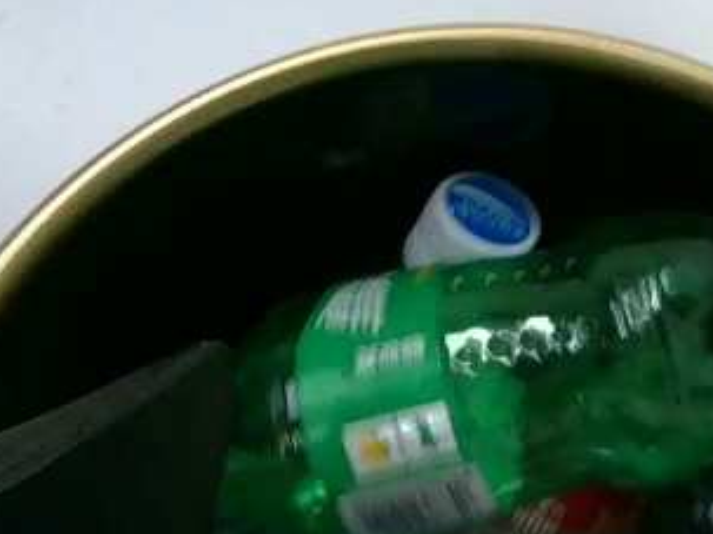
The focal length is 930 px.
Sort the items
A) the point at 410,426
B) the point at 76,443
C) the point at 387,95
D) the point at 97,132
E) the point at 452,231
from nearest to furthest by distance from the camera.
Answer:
the point at 76,443 < the point at 410,426 < the point at 387,95 < the point at 452,231 < the point at 97,132

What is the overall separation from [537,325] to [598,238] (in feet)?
0.110

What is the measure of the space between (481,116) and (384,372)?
0.224 feet

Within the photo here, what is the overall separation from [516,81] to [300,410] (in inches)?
3.44

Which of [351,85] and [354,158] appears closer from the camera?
[351,85]

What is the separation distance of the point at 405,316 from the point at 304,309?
27 mm

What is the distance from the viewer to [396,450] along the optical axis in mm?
191

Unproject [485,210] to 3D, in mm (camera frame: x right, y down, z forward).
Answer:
(33, -15, 237)

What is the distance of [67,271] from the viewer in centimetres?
19.9

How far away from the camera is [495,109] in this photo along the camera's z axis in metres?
0.218

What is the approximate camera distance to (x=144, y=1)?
0.547m

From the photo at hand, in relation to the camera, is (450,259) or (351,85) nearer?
(351,85)

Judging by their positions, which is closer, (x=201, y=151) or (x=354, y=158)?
(x=201, y=151)

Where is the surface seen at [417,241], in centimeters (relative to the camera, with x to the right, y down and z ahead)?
(1.6, -0.7, 24.3)

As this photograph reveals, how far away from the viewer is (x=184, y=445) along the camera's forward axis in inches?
5.41

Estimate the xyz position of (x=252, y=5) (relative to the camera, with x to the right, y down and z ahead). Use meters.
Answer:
(-0.057, -0.149, 0.542)

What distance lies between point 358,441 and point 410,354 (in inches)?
0.81

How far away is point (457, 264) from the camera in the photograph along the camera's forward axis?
0.214 metres

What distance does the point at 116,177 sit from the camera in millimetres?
196

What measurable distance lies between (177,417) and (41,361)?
82 mm

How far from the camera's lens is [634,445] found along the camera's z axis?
0.190 meters

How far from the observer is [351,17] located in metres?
0.535

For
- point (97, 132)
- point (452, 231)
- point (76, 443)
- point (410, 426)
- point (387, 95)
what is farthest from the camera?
point (97, 132)
